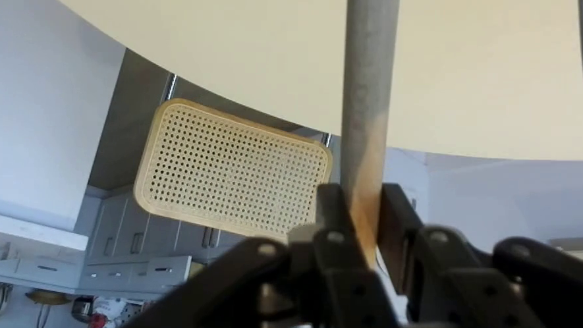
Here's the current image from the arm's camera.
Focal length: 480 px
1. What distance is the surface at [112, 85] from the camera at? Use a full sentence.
The depth of the surface at [112, 85] is 1.40 m.
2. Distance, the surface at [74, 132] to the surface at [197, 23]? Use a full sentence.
The segment joining the surface at [74, 132] and the surface at [197, 23] has a length of 0.89 m.
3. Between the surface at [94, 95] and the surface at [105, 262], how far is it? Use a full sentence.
The direct distance between the surface at [105, 262] and the surface at [94, 95] works out to 2.52 m.
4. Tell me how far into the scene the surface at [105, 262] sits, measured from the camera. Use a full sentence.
Relative to the camera, the surface at [105, 262] sits at a depth of 3.54 m.
